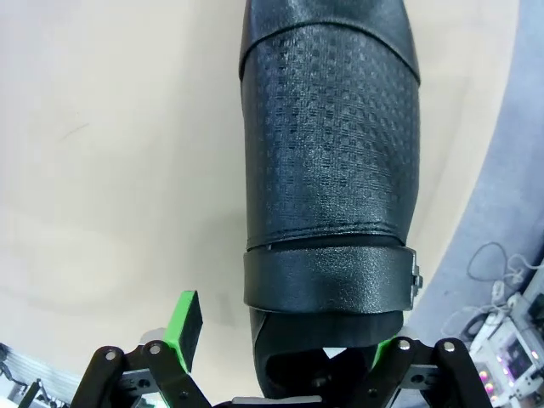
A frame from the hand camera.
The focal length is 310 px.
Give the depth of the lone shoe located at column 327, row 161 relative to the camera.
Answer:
9.9 centimetres.
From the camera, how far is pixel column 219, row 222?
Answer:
18.6 centimetres.
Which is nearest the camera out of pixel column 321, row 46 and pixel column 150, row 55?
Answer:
Pixel column 321, row 46.
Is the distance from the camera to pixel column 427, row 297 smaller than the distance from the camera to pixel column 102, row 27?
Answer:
No.
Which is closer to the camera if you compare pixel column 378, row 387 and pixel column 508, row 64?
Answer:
Pixel column 378, row 387.
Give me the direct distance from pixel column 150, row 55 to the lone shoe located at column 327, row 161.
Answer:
11.1 centimetres.
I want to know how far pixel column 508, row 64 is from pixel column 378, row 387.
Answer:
18.8 centimetres.
